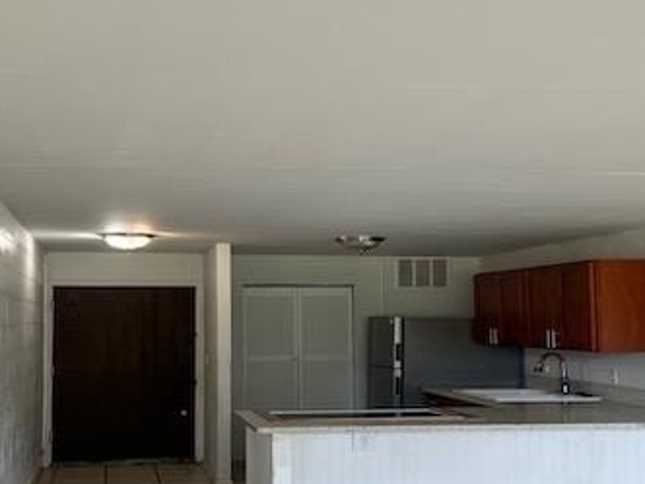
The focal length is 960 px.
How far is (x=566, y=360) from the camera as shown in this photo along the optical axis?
26.1 feet

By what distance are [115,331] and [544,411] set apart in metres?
4.58

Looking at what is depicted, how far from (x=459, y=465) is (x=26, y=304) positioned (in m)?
3.44

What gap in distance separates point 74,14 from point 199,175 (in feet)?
7.30

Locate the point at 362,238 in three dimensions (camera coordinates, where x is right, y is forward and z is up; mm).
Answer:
(291, 7111, 25)

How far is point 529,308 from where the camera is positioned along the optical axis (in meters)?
7.75

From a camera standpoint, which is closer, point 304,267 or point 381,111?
point 381,111

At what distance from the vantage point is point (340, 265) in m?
9.63

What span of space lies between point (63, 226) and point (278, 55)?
4.47 meters

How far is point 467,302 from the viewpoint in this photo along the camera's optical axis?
387 inches

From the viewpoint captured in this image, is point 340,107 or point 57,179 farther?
point 57,179

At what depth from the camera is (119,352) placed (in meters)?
9.31

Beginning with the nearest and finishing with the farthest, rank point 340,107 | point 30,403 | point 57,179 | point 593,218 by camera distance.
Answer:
point 340,107 < point 57,179 < point 593,218 < point 30,403

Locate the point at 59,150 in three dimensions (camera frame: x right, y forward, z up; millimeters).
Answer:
(-1019, 3730, 352)

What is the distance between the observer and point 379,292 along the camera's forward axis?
32.0ft

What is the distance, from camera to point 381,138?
357cm

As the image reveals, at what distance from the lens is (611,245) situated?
717 centimetres

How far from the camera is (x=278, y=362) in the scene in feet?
31.3

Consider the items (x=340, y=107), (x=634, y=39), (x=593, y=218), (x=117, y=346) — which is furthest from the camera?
(x=117, y=346)

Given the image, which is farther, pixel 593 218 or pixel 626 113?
pixel 593 218

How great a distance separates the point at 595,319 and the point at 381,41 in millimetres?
4538

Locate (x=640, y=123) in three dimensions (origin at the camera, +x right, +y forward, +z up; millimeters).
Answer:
(1079, 3338, 400)

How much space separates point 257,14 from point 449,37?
48 centimetres
